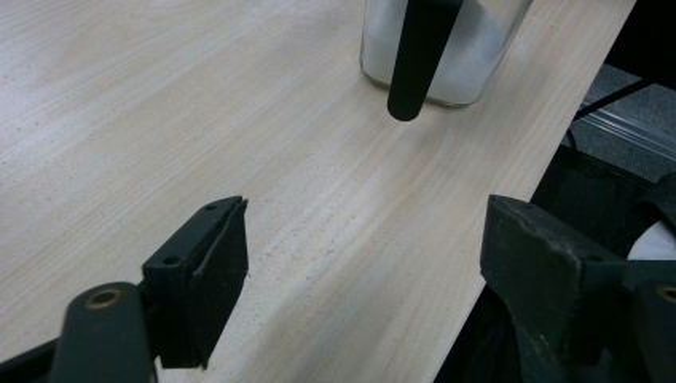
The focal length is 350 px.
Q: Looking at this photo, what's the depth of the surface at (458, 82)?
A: 178 mm
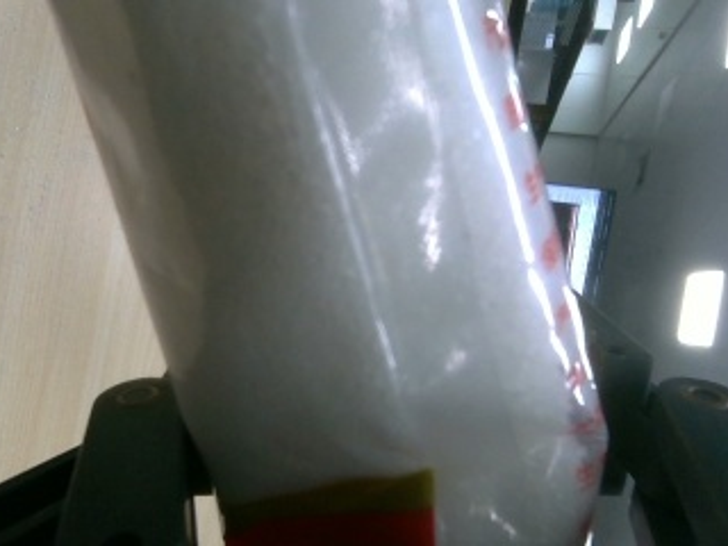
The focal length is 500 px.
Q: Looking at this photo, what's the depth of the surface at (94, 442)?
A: 65 mm
